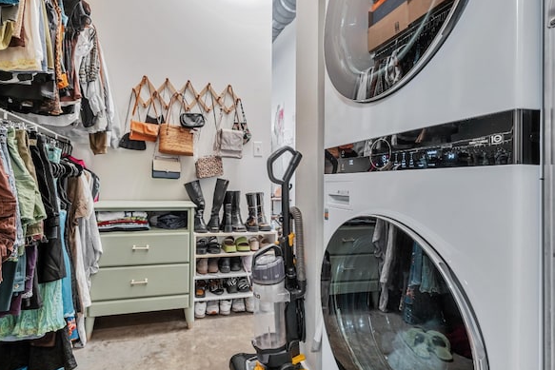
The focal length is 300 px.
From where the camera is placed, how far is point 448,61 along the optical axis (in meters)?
0.52

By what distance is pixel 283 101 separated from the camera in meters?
4.56

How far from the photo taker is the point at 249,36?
108 inches

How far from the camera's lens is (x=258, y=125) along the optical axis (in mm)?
2744

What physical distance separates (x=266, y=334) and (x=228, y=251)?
3.46 feet

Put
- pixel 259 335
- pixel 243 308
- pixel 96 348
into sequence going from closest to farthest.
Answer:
pixel 259 335 < pixel 96 348 < pixel 243 308

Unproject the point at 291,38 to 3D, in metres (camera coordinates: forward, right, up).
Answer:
(4.25, 0.20, 2.05)

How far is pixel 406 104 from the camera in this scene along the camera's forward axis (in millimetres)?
618

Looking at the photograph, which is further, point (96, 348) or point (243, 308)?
point (243, 308)

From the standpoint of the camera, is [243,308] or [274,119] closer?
[243,308]

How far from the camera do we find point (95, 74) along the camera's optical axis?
170cm

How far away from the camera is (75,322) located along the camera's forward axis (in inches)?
62.3

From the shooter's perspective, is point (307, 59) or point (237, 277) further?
point (237, 277)

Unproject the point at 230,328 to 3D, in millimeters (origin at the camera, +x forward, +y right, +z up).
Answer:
(2053, -317, -975)

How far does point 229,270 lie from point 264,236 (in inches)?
15.2

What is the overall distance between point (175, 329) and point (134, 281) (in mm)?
434

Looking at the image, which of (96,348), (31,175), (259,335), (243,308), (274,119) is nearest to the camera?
(31,175)

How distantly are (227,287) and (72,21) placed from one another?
6.28ft

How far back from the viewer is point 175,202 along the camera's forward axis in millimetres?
2342

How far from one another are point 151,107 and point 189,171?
1.98 ft

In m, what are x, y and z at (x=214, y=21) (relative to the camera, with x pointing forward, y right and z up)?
(2.65, -0.55, 1.43)

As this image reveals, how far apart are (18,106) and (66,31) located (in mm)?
424

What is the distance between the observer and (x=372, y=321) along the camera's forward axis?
82 centimetres
